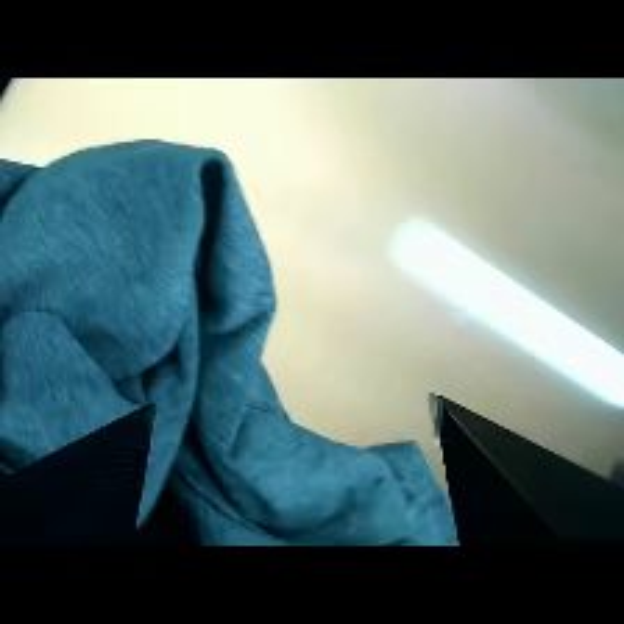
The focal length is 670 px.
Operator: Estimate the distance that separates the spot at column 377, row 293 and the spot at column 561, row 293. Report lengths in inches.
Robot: About 3.7 in.
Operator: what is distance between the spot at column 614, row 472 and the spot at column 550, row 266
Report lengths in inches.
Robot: About 4.5 in.
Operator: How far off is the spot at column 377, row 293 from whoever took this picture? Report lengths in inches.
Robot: About 12.4 in.
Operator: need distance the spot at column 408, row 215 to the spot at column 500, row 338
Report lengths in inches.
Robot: About 3.0 in.
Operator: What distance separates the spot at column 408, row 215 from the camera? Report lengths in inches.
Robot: About 12.4 in.
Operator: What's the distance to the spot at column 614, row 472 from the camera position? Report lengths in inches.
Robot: About 13.6 in.
